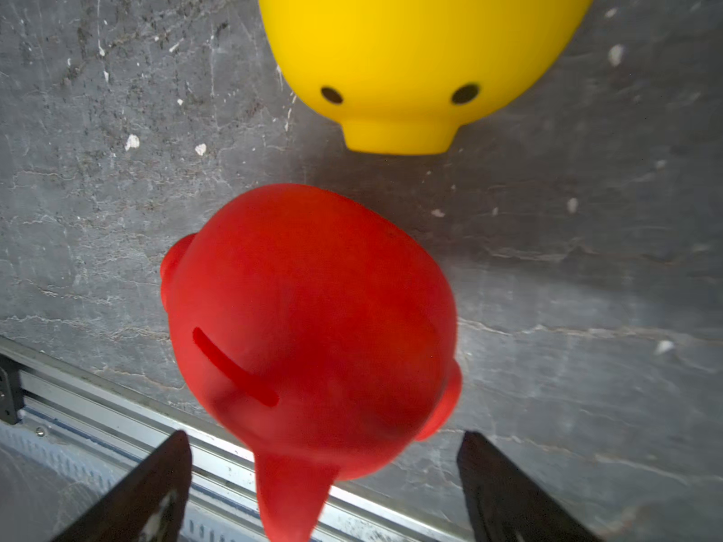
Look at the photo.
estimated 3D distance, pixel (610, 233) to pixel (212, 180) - 216mm
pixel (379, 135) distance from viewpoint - 100mm
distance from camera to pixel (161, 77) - 171mm
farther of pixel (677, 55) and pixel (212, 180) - pixel (212, 180)
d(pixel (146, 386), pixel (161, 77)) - 222mm
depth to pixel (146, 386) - 241mm
